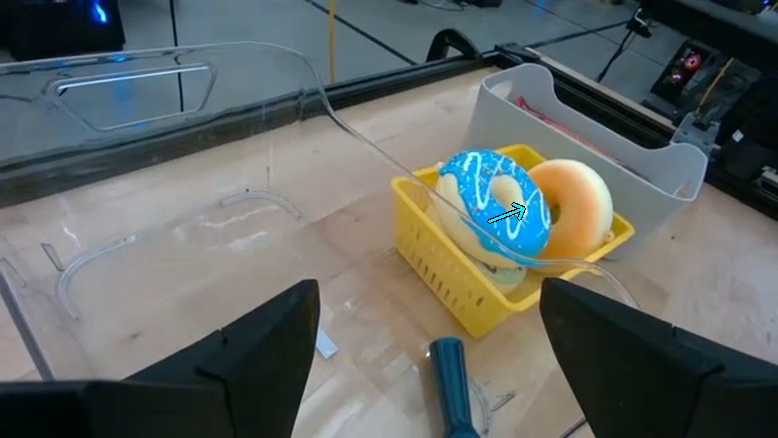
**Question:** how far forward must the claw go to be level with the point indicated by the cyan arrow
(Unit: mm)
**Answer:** It's 145 mm.

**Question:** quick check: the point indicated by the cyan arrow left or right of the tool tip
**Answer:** Confirmed: right.

